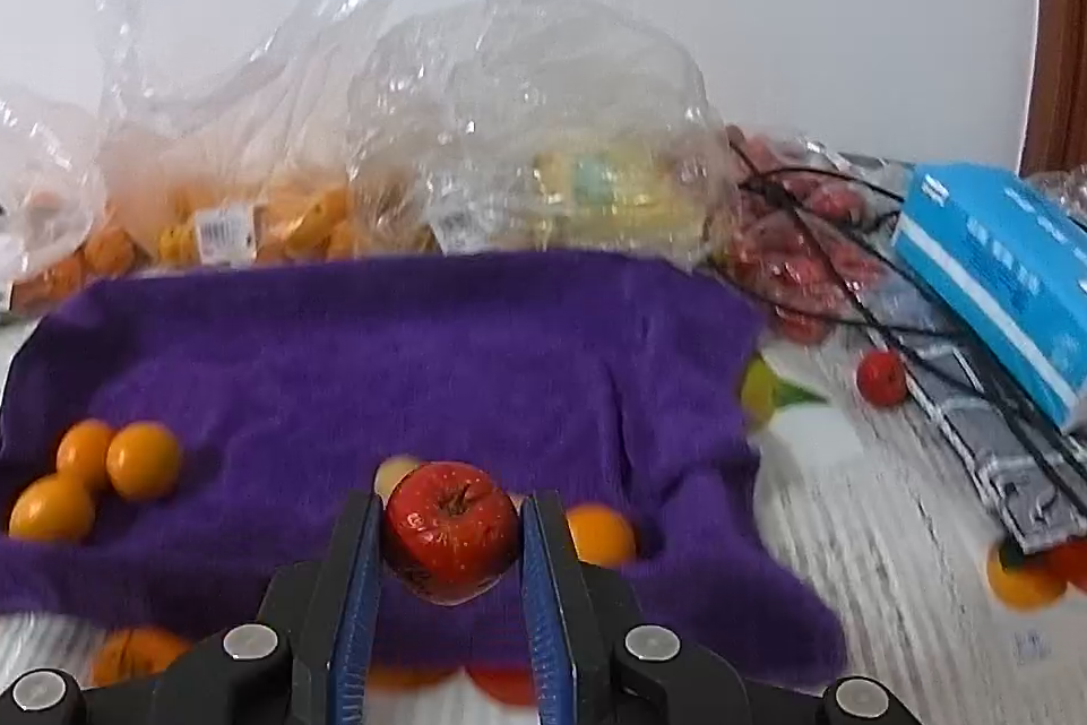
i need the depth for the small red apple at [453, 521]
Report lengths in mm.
111 millimeters

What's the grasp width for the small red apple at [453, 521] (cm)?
2.3 centimeters

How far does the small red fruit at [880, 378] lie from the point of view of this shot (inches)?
11.0 inches

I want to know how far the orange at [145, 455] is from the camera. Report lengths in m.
0.277 meters

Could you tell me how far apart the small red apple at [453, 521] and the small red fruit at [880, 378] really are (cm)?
26.1 centimeters

